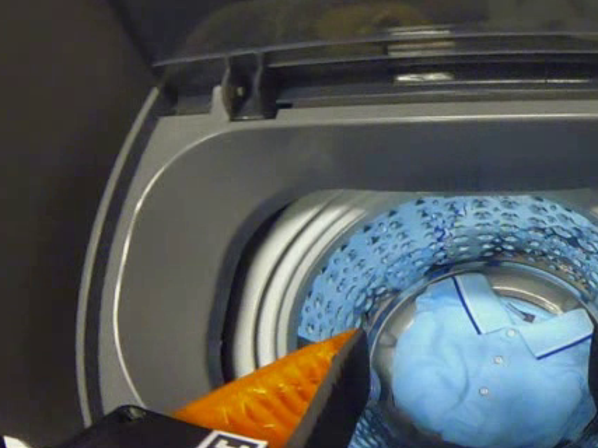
distance from the top-loading washing machine @ <478, 157> to pixel <339, 21>: 9.7 cm
nearer the camera, pixel <541, 136> or pixel <128, 338>: Pixel <541, 136>
the top-loading washing machine @ <478, 157> z-depth: 19.9 cm
camera proximity pixel <137, 102> vs pixel <370, 90>: Pixel <370, 90>
pixel <154, 251>-pixel <339, 21> closer to camera: Pixel <339, 21>
pixel <419, 80> z distance from camera: 20.3 cm
